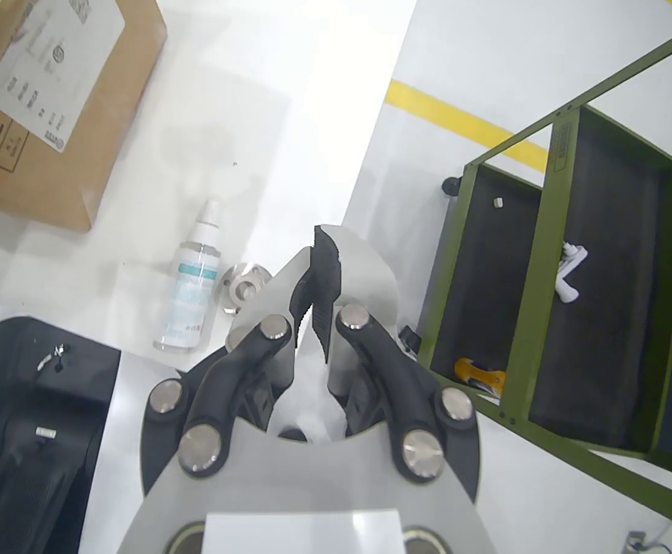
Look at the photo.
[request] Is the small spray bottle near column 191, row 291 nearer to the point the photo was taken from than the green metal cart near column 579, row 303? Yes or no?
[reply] yes
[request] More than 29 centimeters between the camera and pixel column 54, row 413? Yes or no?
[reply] yes
